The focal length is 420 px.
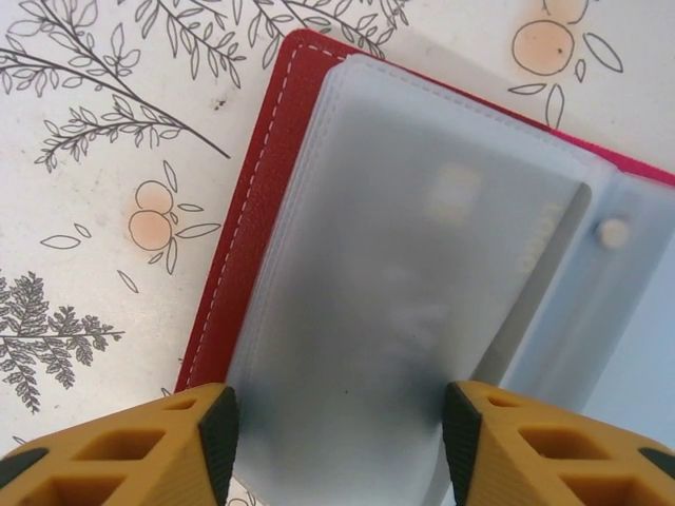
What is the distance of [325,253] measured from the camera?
0.08 meters

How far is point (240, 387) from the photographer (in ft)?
0.30

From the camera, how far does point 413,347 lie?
8.8cm

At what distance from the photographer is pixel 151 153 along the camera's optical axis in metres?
0.09

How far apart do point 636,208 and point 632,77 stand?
0.03 m

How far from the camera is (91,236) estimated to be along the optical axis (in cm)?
9.7

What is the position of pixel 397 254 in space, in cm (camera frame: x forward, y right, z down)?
(8.4, 1.2, 0.1)

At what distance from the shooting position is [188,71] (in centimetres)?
9.0

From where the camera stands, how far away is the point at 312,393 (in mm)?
90

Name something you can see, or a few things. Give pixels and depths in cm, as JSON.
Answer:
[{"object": "card holder", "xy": [258, 211], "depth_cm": 8.9}]

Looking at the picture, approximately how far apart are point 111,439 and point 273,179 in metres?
0.06

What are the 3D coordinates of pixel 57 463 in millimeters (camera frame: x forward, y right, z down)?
(61, -41, 31)

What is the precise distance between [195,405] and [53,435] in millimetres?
23

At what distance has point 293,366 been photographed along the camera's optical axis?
88 millimetres

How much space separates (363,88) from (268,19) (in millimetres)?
28
